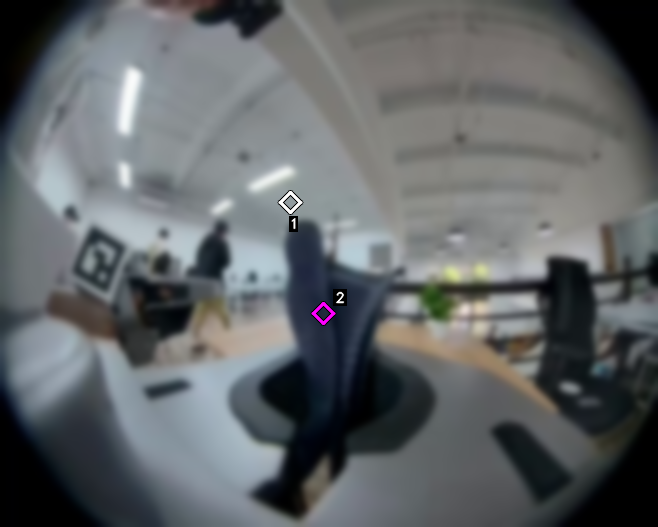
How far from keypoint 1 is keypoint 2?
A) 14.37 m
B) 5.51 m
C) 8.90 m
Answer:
B
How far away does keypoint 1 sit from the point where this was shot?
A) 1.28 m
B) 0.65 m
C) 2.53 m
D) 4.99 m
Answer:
D
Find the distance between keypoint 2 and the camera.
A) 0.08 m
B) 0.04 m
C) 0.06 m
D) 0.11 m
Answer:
A
